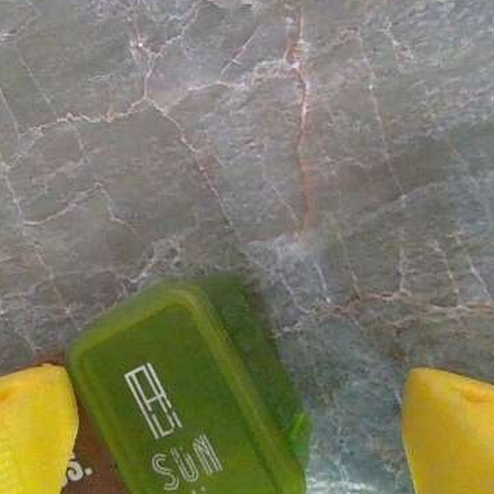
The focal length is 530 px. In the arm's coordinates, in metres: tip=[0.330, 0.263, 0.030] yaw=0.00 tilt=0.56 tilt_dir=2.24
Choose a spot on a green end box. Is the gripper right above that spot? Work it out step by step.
Green end box: pixel (183, 385)
Going straight down, the gripper lands at: (237, 394)
Error right in the picture ≈ -0.009 m
Error up in the picture ≈ 0.001 m
Picture right, in the arm's axes = (cos(yaw), sin(yaw)) = (cos(0.00), sin(0.00)) = (1.000, 0.000)
Picture up, in the arm's axes = (-sin(yaw), cos(yaw)) = (0.000, 1.000)
Move = error right × picture right + error up × picture up = -0.009 × (1.000, 0.000) + 0.001 × (0.000, 1.000) = (-0.009, 0.001) m
Goal = tip + move = (0.330, 0.263) + (-0.009, 0.001) = (0.321, 0.264) m
Distance to move = √((-0.009)² + 0.001²) = 0.009 m
Lined up (within 0.02 m)? 0.009 < 0.02, so yes
